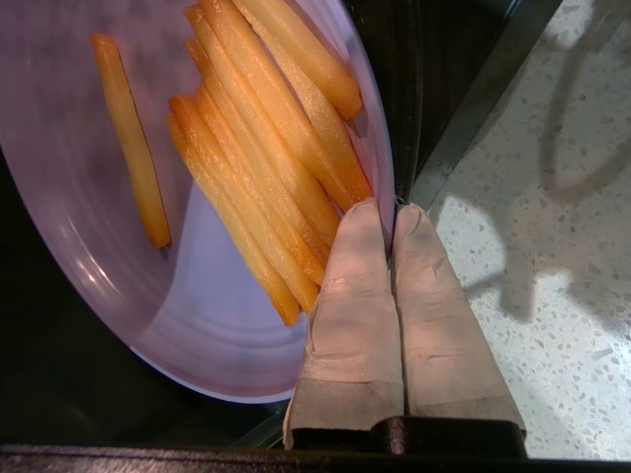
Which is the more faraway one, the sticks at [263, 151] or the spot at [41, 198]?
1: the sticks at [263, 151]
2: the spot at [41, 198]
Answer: 2
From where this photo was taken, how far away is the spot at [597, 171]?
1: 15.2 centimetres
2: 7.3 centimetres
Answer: 1
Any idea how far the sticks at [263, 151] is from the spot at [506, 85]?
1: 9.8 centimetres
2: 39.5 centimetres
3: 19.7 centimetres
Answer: 1
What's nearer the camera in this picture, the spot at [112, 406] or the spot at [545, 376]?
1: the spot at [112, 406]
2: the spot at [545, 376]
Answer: 2
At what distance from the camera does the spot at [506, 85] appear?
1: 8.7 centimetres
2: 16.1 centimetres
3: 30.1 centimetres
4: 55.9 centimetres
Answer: 2
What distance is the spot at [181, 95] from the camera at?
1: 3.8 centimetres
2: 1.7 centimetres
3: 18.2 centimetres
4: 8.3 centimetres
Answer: 3
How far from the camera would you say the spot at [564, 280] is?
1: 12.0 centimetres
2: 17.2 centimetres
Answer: 2
